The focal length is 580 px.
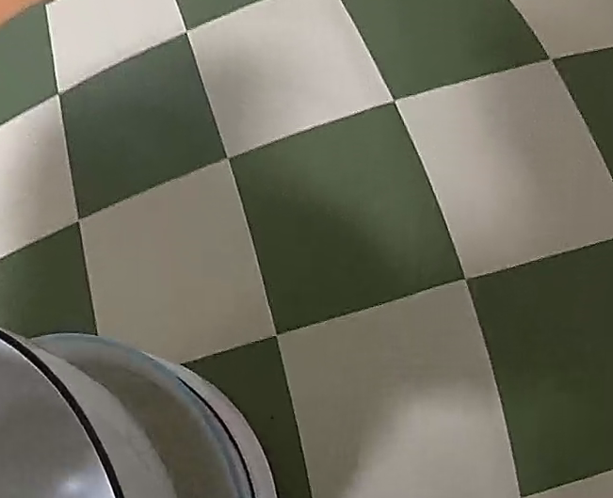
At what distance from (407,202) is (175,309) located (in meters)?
0.102

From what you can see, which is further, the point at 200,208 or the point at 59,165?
the point at 59,165

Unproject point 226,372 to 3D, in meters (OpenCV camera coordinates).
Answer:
(-0.031, 0.047, 0.219)

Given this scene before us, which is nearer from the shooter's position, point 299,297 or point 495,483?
point 495,483

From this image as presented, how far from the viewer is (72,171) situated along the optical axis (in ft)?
0.870

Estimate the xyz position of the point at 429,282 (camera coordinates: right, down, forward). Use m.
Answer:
(0.046, 0.011, 0.215)

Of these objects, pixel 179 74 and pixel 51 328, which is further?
pixel 179 74

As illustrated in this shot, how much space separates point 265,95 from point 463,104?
8.5cm

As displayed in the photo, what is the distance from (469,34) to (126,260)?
0.183 m

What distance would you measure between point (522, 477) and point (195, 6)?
0.257 metres

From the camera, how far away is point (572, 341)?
0.649 ft

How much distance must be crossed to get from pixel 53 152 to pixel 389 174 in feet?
0.535

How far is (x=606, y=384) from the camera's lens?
0.190 m

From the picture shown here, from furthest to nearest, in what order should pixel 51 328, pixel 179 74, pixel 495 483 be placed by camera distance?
pixel 179 74
pixel 51 328
pixel 495 483

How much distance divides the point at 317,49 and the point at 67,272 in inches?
6.01

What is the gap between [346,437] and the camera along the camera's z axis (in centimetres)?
20.3

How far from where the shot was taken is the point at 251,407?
214 millimetres

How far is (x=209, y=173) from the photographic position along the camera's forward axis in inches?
9.75

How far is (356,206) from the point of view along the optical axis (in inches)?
9.04

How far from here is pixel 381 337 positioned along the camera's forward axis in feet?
0.696

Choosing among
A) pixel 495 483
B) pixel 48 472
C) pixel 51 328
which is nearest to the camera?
pixel 48 472

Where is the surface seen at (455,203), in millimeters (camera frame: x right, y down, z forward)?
(58, -19, 222)

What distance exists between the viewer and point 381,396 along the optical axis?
0.206 metres
